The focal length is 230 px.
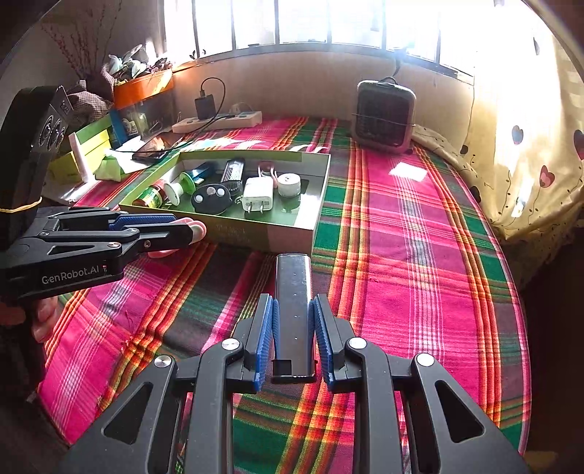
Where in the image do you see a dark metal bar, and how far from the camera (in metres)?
[294,298], 0.122 metres

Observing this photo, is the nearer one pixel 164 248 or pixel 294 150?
pixel 164 248

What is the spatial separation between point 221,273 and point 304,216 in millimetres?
105

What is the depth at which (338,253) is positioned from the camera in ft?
0.67

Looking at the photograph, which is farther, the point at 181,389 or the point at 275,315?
the point at 275,315

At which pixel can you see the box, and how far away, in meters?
(288,233), 0.183 meters

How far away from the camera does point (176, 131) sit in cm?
52.0

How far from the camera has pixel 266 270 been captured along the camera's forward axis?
19.3 centimetres

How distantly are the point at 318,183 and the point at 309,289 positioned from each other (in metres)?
0.19

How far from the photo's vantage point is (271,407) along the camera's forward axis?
0.12m

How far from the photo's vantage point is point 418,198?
0.27 meters

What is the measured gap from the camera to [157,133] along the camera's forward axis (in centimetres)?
59.3

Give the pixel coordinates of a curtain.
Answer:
(529, 146)

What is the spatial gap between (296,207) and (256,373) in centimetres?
20.1

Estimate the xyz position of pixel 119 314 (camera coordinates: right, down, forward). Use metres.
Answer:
(-0.160, 0.065, 0.158)

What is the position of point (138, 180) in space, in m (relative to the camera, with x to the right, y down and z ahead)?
(-0.284, -0.120, 0.338)

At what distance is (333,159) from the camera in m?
0.34

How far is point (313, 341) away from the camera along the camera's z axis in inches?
4.24

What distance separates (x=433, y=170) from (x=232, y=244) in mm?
368

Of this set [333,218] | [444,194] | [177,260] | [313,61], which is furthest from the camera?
[313,61]
